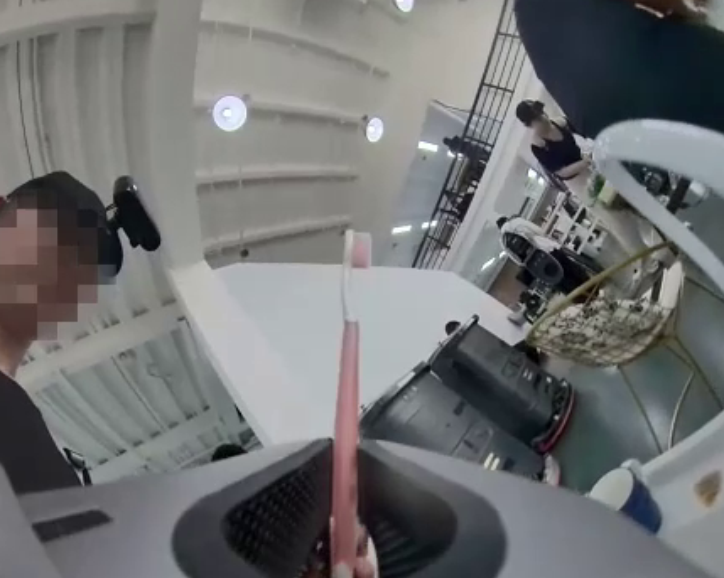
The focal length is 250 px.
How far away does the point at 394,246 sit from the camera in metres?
6.635

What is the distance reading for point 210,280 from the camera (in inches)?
52.85

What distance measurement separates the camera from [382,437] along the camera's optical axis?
3.545 feet

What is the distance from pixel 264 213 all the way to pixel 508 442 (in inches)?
215.36

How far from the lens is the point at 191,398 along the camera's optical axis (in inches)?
88.95

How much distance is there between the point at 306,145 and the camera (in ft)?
16.050

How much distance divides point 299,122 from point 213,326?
4.847 m

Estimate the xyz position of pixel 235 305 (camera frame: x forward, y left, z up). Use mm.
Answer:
(1233, 655, -78)

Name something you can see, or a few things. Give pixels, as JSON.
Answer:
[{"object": "toothbrush", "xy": [351, 378]}]

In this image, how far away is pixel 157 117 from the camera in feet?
2.978

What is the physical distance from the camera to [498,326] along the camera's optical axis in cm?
308.7

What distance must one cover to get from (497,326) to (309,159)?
4.769 metres

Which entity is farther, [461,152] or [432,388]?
[461,152]

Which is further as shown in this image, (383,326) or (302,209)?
(302,209)

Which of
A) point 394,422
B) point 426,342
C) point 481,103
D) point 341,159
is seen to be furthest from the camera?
point 341,159

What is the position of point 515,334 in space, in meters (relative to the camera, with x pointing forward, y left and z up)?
(3.029, -2.014, -0.555)

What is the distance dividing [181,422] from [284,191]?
462.5 cm

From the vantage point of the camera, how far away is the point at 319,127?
4.827 m
